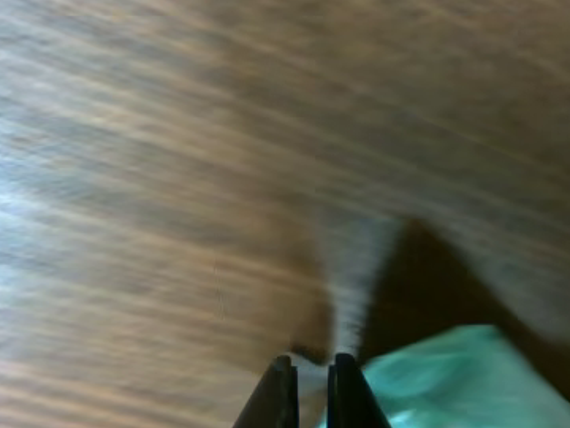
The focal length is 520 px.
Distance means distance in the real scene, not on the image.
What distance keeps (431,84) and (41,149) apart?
6.2 centimetres

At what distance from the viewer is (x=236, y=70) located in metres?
0.078

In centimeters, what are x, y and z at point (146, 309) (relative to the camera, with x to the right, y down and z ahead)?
(-2.5, 1.7, 9.4)

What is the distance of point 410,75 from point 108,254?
0.058 metres

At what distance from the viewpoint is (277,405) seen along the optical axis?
74 millimetres

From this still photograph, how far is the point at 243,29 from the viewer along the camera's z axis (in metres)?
0.075

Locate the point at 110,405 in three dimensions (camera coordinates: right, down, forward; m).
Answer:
(-0.034, 0.037, 0.103)

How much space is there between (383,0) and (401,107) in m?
0.017

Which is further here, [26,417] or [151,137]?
[26,417]

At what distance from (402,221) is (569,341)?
0.169ft

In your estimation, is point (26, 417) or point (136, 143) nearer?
point (136, 143)

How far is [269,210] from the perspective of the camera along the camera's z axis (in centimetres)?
8.8

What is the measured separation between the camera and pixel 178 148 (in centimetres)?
8.2

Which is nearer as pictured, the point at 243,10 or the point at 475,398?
the point at 243,10

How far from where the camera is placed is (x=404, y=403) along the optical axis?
106 mm

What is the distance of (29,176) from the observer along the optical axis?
82mm

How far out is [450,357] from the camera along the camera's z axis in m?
0.104

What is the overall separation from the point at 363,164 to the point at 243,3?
3.2 centimetres

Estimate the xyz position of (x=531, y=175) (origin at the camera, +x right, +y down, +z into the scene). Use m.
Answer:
(0.045, -0.007, 0.090)

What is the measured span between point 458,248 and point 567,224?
2.2 centimetres

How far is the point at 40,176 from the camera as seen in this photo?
8.2cm
